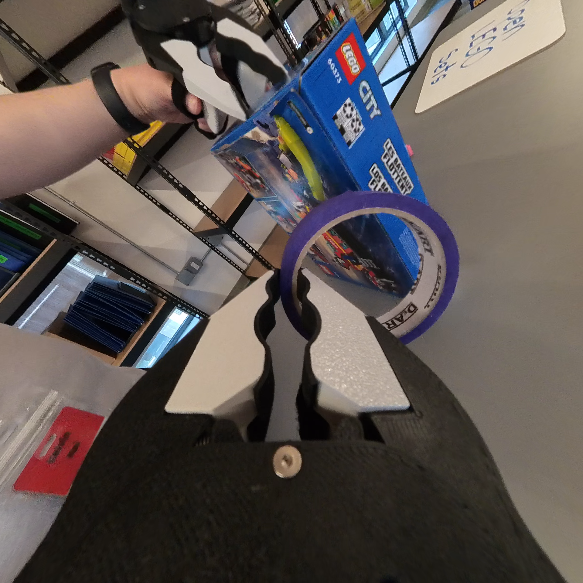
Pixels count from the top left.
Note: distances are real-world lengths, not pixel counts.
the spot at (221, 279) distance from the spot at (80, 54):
160 cm
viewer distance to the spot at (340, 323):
9 cm
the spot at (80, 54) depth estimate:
143 cm
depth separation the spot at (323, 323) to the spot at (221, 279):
208 cm
